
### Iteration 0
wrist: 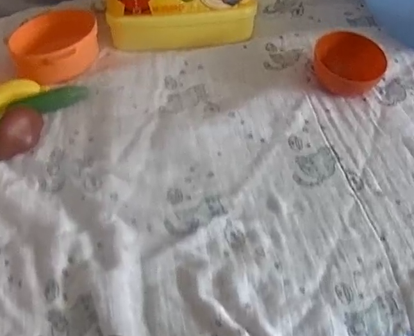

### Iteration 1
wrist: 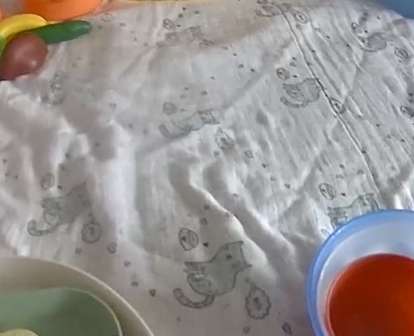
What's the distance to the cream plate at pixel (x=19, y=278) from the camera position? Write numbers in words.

Twenty-four centimetres

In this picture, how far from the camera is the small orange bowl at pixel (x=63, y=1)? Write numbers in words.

Forty-four centimetres

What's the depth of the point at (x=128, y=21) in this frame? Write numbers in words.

Forty-five centimetres

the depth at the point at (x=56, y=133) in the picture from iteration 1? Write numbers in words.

Thirty-three centimetres

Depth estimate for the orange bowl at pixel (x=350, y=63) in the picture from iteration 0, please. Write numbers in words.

Forty-one centimetres

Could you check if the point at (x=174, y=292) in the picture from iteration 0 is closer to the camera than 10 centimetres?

No

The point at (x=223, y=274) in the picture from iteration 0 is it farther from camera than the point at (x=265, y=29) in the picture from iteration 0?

No

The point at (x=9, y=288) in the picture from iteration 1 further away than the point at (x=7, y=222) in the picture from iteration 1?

No

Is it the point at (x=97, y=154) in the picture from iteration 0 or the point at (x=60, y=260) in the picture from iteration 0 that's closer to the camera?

The point at (x=60, y=260) in the picture from iteration 0

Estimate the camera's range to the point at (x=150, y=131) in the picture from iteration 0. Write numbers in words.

Thirty-eight centimetres

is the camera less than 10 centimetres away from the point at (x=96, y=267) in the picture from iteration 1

No

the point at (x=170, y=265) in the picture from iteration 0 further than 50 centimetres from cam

No

